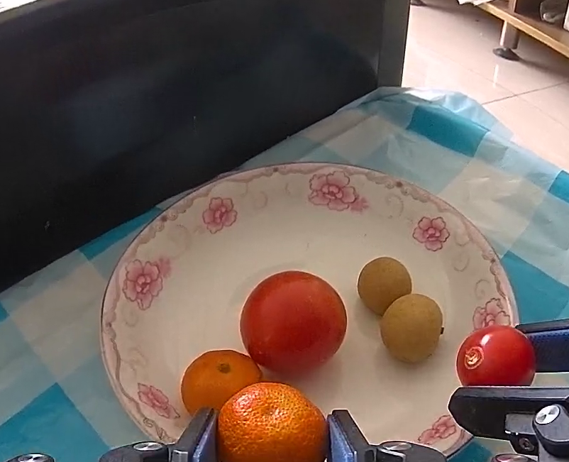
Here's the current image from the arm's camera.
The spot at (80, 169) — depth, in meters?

roughly 0.268 meters

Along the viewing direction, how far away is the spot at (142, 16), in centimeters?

roughly 24.5 centimeters

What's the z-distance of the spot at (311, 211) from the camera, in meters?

roughly 0.278 meters

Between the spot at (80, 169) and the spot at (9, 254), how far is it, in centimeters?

roughly 6.0 centimeters

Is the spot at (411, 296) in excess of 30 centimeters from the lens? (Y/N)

N

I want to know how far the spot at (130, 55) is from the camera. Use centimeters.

roughly 25.4 centimeters

